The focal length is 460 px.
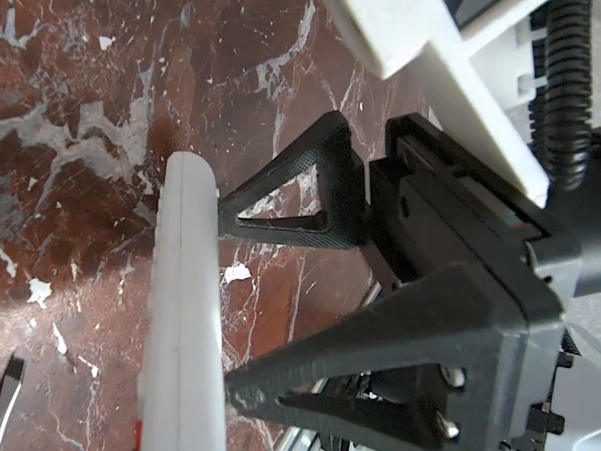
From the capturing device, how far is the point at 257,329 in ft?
0.994

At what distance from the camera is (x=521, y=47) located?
0.158m

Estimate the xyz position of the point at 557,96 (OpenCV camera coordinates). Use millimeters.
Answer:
(75, -37, 165)

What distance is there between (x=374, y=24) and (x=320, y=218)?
0.418 ft

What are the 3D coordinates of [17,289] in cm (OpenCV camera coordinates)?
(-10.1, 2.2, 14.6)

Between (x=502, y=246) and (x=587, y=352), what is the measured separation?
28.00 inches

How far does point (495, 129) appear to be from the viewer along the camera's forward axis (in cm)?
15.4

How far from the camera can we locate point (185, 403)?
0.283 feet

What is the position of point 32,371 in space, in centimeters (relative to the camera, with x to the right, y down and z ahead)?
(-10.1, 5.2, 15.4)

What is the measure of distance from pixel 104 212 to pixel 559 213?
163 millimetres

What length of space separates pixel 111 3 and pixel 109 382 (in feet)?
0.495

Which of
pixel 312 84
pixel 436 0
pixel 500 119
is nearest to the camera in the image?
pixel 436 0

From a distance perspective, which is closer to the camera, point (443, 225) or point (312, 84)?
point (443, 225)

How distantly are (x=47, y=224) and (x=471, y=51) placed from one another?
145 millimetres

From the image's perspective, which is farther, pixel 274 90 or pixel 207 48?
pixel 274 90

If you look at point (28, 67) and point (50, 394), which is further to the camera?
point (50, 394)

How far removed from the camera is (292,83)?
304 millimetres

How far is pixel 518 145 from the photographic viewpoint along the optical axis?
0.160 meters

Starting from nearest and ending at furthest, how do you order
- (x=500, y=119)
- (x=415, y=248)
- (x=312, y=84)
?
(x=500, y=119)
(x=415, y=248)
(x=312, y=84)

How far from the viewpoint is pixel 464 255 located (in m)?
0.152

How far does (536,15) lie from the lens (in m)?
0.158

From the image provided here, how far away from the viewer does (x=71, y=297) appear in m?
0.167

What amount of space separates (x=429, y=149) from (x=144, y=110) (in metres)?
0.119
